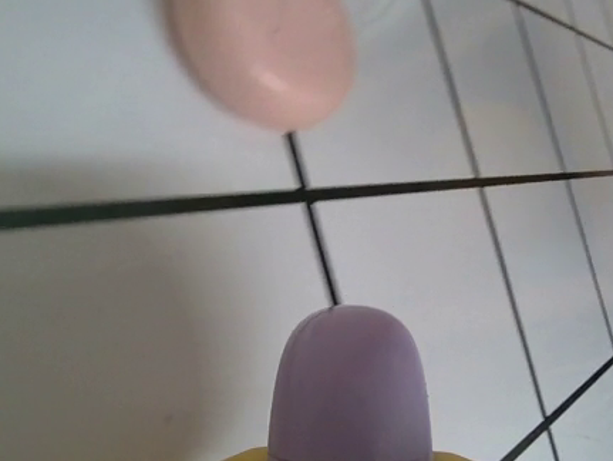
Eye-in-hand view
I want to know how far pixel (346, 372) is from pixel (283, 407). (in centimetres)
0.9 cm
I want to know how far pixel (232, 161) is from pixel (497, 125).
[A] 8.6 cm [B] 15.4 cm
B
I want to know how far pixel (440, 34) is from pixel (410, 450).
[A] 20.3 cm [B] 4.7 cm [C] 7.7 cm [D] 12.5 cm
A
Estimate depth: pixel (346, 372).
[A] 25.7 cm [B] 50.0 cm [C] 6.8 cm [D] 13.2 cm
C
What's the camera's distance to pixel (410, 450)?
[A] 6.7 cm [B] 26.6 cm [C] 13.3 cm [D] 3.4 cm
A
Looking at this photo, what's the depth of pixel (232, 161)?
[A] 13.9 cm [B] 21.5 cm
A
